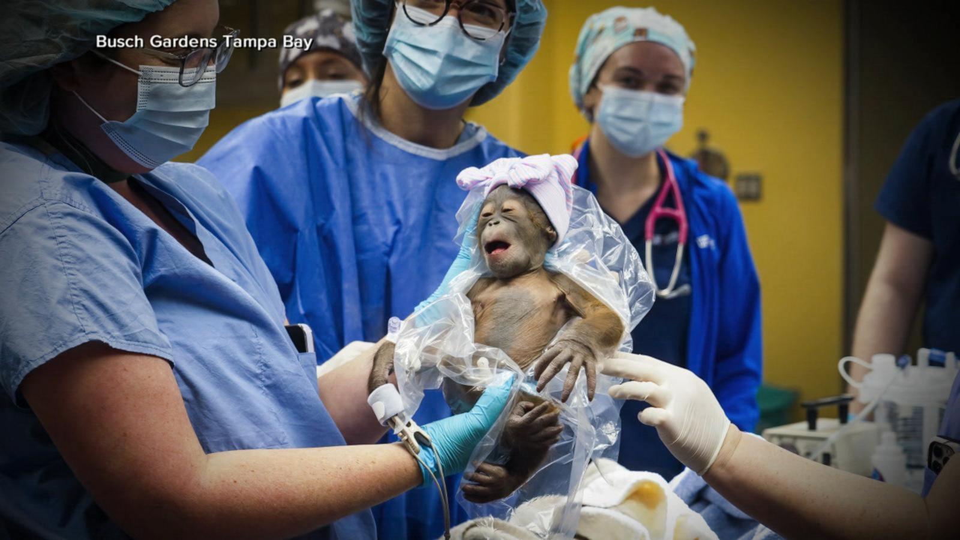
Query: depth from camera for the blue scrub cap @ (620, 36)
A. 1.3 m
B. 3.8 m
C. 6.4 m
D. 2.3 m
Result: D.
Query: How broad is the blue scrub cap @ (620, 36)?
A. 0.2 m
B. 0.8 m
C. 0.4 m
D. 1.7 m
Result: A.
